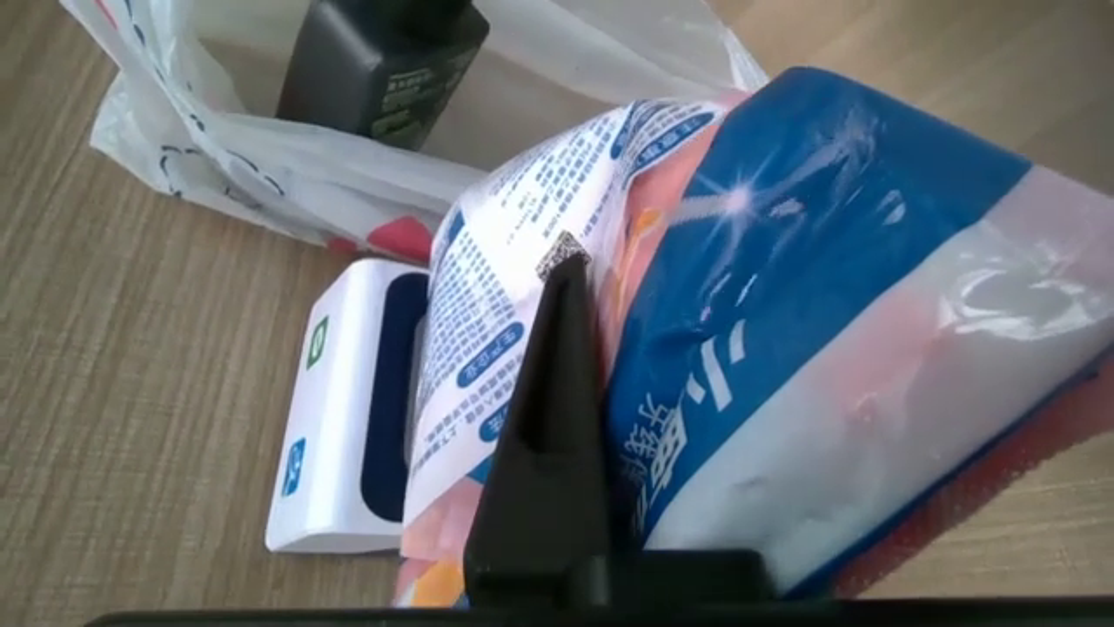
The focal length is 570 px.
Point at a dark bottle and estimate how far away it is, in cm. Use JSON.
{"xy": [385, 70], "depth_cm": 19.3}
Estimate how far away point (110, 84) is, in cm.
21.3
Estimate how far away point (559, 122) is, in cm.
33.4
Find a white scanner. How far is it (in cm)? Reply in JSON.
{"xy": [340, 434], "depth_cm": 16.6}
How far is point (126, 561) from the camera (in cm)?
16.3
